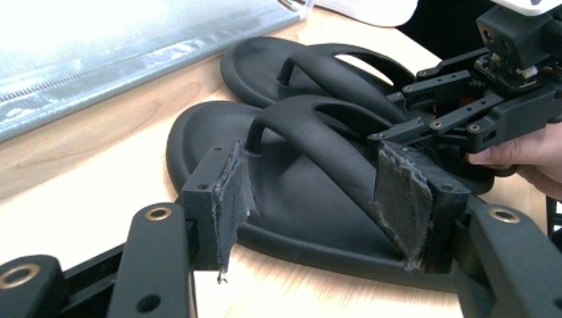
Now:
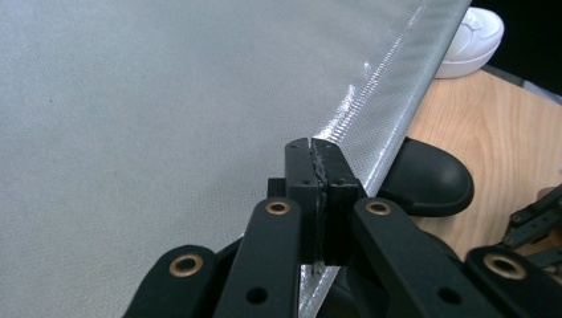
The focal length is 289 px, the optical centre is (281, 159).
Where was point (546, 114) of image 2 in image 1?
hidden
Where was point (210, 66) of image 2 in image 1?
out of view
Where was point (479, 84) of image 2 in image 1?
[392, 36]
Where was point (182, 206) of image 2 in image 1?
out of view
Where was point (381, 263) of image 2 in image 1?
on the gripper
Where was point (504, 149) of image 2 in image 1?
hidden
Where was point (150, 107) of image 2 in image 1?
out of view
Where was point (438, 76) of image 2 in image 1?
[355, 16]
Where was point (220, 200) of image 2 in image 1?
out of view
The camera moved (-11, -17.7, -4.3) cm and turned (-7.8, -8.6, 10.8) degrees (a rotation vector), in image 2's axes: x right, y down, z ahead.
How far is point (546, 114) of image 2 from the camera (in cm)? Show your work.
Match in image 1: hidden, so can't triangulate
Depth ≈ 42.4 cm
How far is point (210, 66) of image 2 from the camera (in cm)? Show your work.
Match in image 1: out of view, so can't triangulate
Depth ≈ 19.1 cm
